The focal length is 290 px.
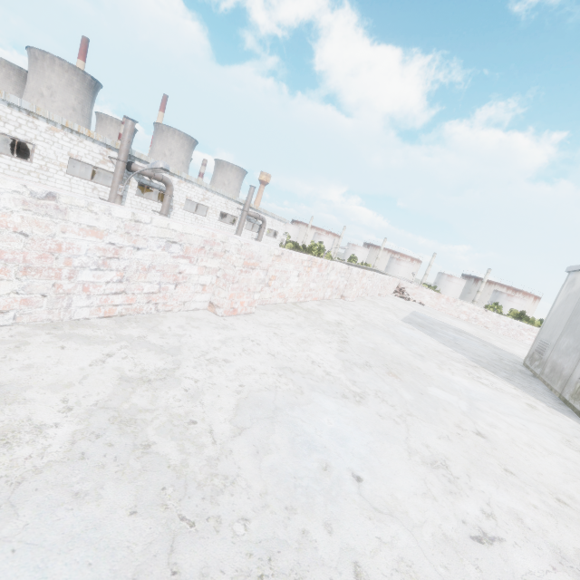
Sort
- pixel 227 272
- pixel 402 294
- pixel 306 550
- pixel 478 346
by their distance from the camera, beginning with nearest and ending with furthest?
pixel 306 550
pixel 227 272
pixel 478 346
pixel 402 294

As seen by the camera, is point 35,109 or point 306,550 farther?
point 35,109

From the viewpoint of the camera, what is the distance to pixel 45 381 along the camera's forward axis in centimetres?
134

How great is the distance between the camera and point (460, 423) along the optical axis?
2416 mm

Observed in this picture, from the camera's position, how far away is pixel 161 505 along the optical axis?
0.98 m

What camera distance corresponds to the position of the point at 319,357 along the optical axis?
9.18ft

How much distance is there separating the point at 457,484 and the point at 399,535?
667 mm

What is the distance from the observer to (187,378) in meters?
1.74

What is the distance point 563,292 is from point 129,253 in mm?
7943

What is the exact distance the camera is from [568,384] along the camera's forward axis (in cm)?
439

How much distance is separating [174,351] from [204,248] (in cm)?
106

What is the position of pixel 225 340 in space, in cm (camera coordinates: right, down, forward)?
(-55, 43, 246)

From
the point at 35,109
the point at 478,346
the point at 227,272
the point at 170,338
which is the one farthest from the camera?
the point at 35,109

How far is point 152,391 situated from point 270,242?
3828 centimetres

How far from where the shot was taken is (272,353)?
8.23 feet

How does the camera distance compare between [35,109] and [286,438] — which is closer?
[286,438]

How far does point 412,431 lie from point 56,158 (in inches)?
891

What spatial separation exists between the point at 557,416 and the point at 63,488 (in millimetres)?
4874

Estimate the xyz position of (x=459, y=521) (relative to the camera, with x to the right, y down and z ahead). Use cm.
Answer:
(79, 109, 136)

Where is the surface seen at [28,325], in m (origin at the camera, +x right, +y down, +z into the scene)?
(-1.55, 0.21, 1.72)

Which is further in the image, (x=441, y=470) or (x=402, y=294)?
(x=402, y=294)

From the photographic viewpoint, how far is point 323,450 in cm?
152

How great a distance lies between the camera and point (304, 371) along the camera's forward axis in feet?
7.83
